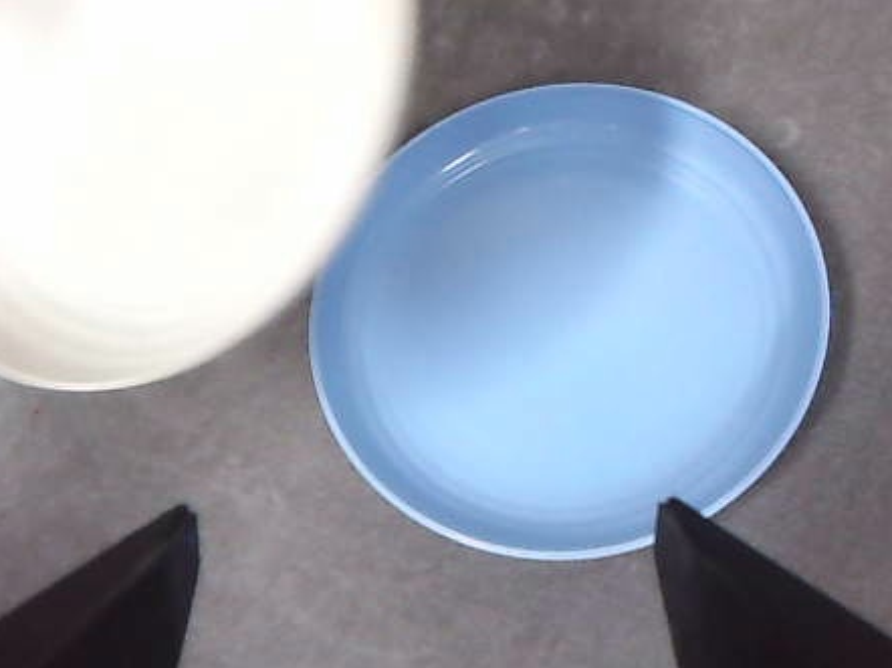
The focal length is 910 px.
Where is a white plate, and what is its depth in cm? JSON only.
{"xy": [138, 105], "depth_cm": 28.1}
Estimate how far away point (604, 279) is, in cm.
37.4
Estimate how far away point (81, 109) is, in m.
0.288
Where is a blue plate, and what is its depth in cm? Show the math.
Position in the image: (572, 317)
Edge pixels: (447, 536), (705, 114)
Size in pixels = √((705 - 447)² + (536 - 114)²) = 495 px
Actual size ≈ 19.7 cm
Distance = focal length × actual size / size in pixels = 910 × 19.7 / 495 = 36.2 cm
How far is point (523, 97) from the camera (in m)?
0.398
